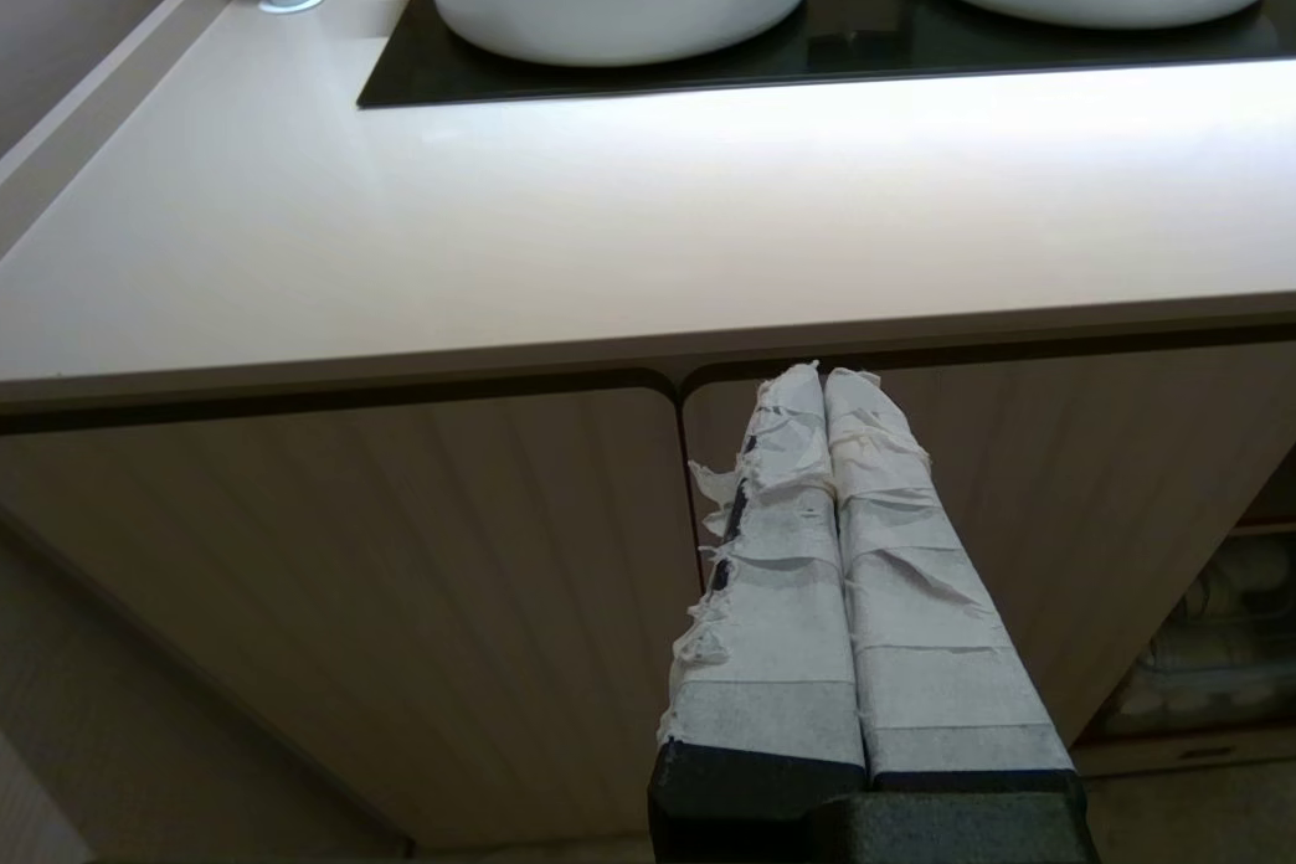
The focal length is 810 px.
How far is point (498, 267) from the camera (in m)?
0.46
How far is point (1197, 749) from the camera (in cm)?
108.4
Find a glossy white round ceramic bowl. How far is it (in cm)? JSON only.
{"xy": [580, 29], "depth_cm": 58.3}
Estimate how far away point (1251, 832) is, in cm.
110.3
